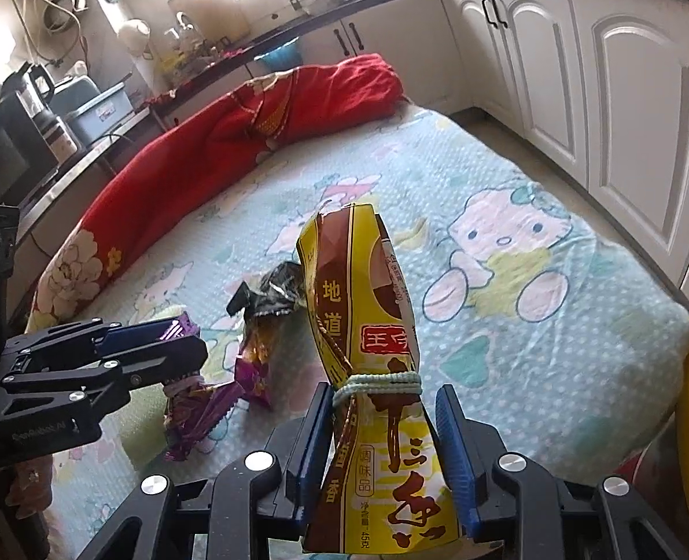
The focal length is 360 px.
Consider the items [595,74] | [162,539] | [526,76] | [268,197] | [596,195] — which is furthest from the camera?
[526,76]

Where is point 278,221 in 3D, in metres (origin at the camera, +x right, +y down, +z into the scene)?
(-0.067, -0.059, 0.350)

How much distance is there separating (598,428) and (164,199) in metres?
0.568

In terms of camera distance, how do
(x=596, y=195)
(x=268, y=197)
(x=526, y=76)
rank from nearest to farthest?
(x=268, y=197) < (x=596, y=195) < (x=526, y=76)

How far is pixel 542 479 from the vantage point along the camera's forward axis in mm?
63

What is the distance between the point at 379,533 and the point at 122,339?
0.174 metres

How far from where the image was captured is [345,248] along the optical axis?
12.2cm

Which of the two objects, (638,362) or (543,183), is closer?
(638,362)

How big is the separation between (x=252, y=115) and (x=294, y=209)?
216 mm

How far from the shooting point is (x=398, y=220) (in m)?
0.271

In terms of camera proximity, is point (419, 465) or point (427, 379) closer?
point (419, 465)

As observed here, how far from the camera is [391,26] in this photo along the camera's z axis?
1174mm

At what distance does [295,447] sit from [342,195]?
276mm

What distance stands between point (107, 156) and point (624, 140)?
1.945m

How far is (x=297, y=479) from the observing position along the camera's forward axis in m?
0.075

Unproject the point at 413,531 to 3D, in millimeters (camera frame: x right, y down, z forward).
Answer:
(17, 69, 79)

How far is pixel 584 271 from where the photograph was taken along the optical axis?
167mm

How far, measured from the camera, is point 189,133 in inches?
18.24

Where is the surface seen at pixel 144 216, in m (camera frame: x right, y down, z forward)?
(-0.310, -0.101, 0.480)

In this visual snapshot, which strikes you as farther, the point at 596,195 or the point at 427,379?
the point at 596,195

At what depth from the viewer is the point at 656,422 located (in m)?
0.120

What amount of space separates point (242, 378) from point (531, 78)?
1.106 meters

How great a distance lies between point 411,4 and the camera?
3.630 ft
